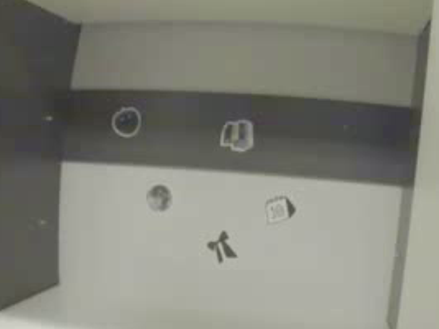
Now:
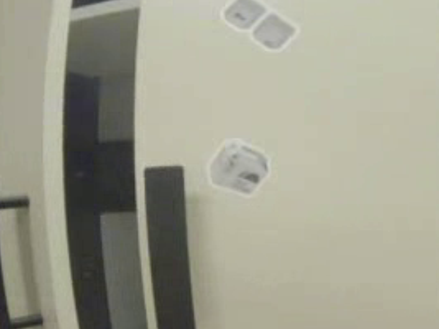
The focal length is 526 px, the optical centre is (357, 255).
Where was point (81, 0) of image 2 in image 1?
out of view
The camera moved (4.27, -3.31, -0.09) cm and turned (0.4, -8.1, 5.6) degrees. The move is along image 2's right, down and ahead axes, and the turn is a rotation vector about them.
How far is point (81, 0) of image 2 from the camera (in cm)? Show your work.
In image 1: out of view, so can't triangulate
Depth by eye ≈ 59.8 cm
